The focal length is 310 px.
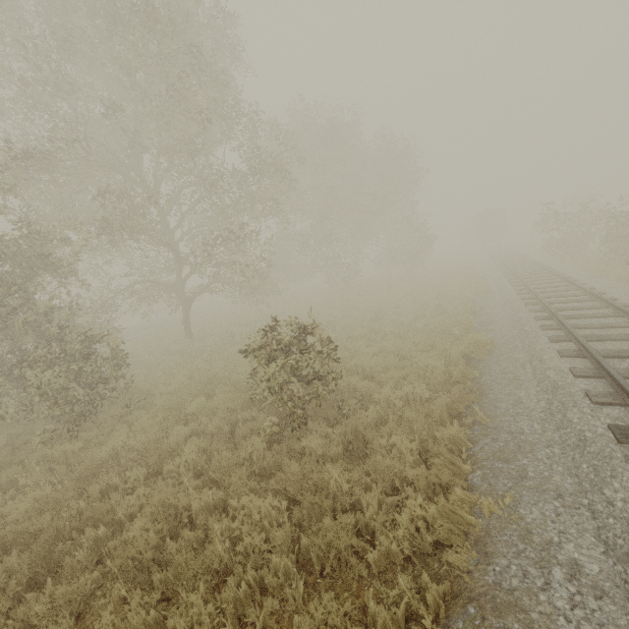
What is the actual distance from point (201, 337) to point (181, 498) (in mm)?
11492

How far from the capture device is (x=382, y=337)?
11898 mm

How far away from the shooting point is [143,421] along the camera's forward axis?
320 inches

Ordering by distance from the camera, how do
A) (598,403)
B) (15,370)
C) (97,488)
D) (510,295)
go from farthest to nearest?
(510,295) > (15,370) > (97,488) > (598,403)

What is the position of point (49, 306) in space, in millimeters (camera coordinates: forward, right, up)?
(8789, -7402, 233)

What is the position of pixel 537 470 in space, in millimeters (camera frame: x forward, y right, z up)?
(4094, 2898, -2028)

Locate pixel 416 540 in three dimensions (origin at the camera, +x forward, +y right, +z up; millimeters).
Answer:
(3781, 1223, -2712)

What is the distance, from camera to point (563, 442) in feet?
14.7

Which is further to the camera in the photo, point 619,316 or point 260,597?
point 619,316

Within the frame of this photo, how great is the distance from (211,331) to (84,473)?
1196cm

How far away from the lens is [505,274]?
18484 millimetres

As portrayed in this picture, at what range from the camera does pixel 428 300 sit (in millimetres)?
16031

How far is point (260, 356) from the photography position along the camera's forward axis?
6652 mm

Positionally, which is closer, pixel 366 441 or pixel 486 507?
pixel 486 507

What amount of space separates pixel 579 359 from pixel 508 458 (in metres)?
3.76

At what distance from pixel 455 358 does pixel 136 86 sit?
53.8 ft

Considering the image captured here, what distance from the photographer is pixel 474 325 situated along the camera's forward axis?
1107 cm

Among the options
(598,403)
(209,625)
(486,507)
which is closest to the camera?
(209,625)

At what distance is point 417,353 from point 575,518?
6.01 meters

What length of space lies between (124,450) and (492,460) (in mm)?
7340

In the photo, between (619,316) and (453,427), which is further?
(619,316)

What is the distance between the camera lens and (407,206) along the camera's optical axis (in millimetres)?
27609

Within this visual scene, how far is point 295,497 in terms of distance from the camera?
492 centimetres
